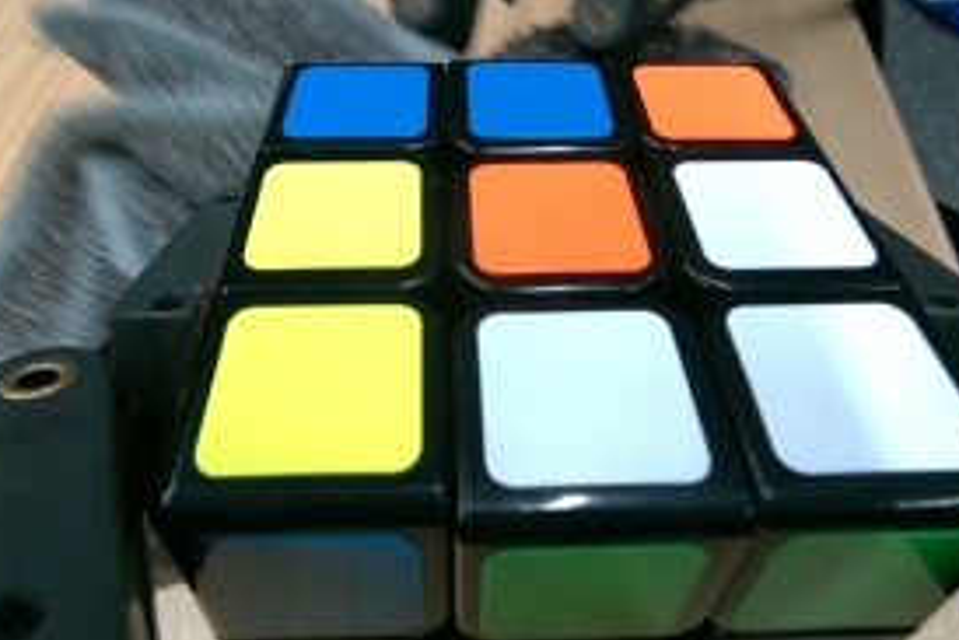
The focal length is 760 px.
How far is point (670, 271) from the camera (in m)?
0.07
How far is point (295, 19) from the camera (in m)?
0.15
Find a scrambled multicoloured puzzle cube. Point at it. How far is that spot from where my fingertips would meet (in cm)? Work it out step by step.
Where the fingertips would meet: at (534, 291), depth ≈ 11.2 cm
Scrambled multicoloured puzzle cube: at (586, 435), depth ≈ 6.1 cm
Forward = object depth - fingertip depth = 6.1 - 11.2 = -5.1 cm
Right of the fingertips ≈ -0.1 cm
Down from the fingertips ≈ 0.9 cm
Distance = √(forward² + right² + down²) = √((-5.1)² + (-0.1)² + 0.9²) = 5.2 cm
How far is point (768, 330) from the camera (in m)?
0.07
